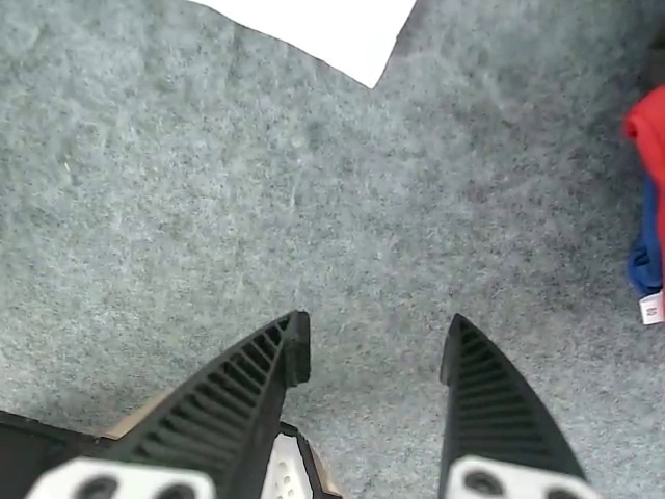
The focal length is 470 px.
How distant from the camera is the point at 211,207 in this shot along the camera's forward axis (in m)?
0.203

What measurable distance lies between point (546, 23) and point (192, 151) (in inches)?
5.61

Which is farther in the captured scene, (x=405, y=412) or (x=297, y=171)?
(x=405, y=412)

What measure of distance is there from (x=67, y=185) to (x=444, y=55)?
0.163m

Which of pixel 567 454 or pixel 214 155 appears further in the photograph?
pixel 214 155

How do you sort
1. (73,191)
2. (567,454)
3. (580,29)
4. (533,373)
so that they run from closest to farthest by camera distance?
(567,454)
(580,29)
(73,191)
(533,373)

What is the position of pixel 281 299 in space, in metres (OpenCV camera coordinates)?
(-0.029, 0.024, 0.223)

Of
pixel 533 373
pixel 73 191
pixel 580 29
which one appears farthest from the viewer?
pixel 533 373

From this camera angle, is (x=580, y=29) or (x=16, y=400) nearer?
(x=580, y=29)

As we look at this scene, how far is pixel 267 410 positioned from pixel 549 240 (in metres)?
0.152

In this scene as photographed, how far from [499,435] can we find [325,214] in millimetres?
134

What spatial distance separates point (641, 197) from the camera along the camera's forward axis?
7.73 inches

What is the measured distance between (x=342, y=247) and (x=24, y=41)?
0.147 metres

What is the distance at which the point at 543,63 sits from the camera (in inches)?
6.88

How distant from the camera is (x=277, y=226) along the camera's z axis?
206mm

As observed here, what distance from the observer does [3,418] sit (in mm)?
257

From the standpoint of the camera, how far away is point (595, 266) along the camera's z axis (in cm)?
21.1

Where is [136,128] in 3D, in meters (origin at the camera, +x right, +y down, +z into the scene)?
(-0.083, -0.049, 0.189)

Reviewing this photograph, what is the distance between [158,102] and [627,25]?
17.7 cm

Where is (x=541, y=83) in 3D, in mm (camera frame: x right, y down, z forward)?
(75, -63, 178)

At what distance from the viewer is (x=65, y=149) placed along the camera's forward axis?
0.193 metres

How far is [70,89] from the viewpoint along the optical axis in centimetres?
18.3

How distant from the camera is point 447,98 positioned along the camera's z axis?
0.181 meters
